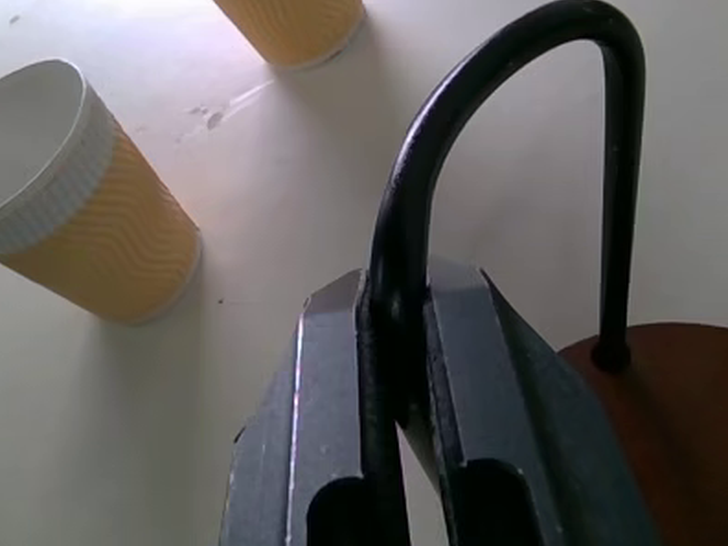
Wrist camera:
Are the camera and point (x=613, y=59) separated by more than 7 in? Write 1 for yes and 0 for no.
0

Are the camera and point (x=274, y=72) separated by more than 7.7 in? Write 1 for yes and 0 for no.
1

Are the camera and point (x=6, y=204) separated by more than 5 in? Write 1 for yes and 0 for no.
1

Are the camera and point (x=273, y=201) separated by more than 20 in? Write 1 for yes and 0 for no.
0

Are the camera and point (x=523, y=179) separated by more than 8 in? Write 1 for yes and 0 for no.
1

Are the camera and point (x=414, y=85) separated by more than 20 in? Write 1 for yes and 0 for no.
0

